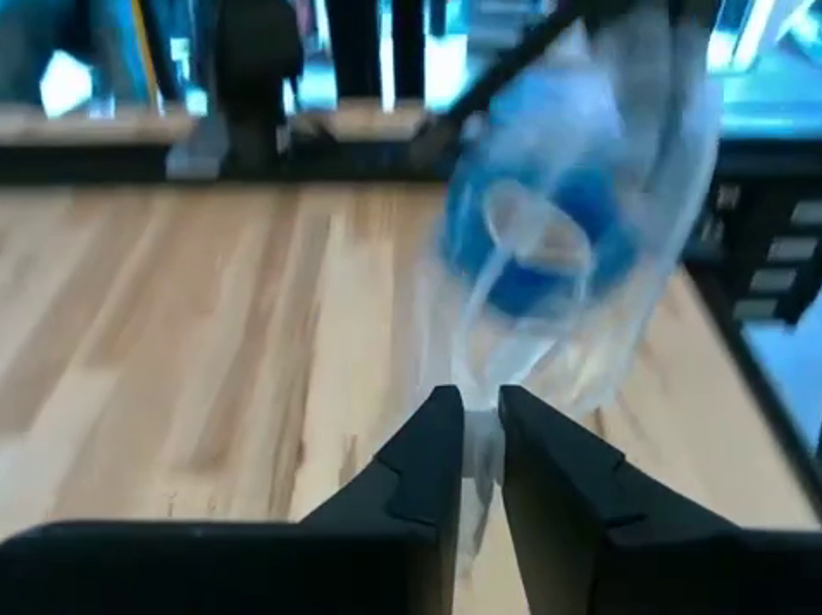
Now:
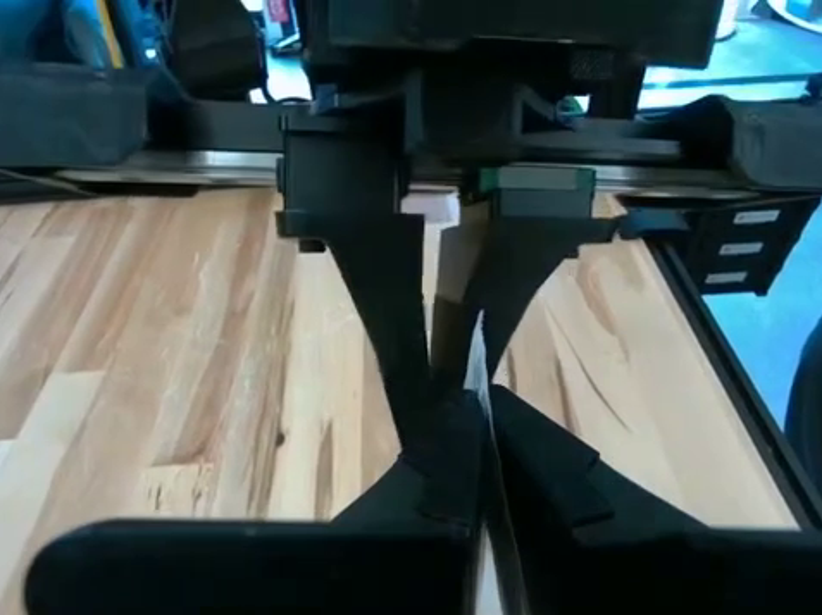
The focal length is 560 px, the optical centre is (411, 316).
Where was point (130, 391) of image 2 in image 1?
[146, 393]
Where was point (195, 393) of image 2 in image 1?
[214, 399]
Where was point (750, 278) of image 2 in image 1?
[780, 306]
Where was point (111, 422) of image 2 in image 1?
[125, 425]
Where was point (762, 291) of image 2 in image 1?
[792, 319]
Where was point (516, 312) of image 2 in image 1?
moved
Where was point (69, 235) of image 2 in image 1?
[90, 227]
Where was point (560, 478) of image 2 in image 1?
on the gripper
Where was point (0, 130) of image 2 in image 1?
moved
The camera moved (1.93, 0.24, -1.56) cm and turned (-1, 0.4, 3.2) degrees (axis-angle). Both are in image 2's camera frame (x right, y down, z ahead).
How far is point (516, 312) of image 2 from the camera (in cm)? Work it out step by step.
Match in image 1: it moved, so can't triangulate
Depth ≈ 13.6 cm
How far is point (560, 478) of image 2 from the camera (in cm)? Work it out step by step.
Match in image 1: it moves with the camera, so can't triangulate
Depth ≈ 6.7 cm
